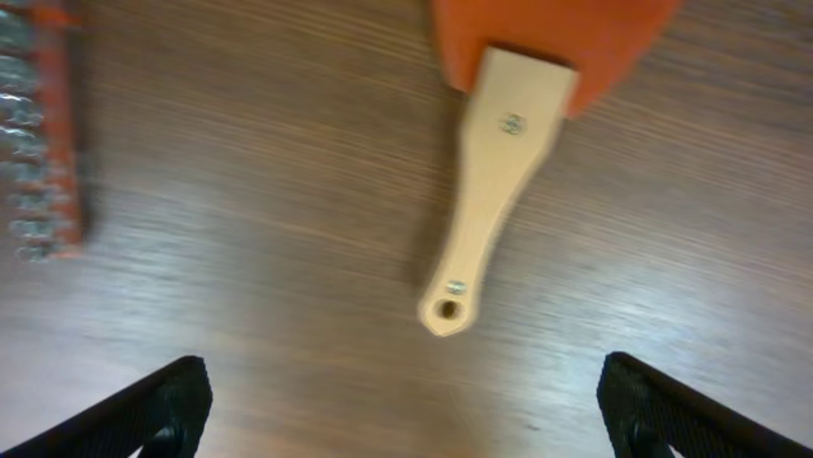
Assuming camera axes x right, y down, z forward, what's the position vector of the orange blade with respect to the gripper fingertips, in centimetres?
(6.6, -10.6, 5.5)

What is the position of the orange scraper in centimetres, measured from the camera along the axes x right, y down, z forward?
(4.7, -6.6, 15.3)

State the position of the handle relative to the fingertips of the gripper as x, y, z values in centimetres, with the camera axes being x right, y down, z forward.
(4.2, -8.1, 6.0)

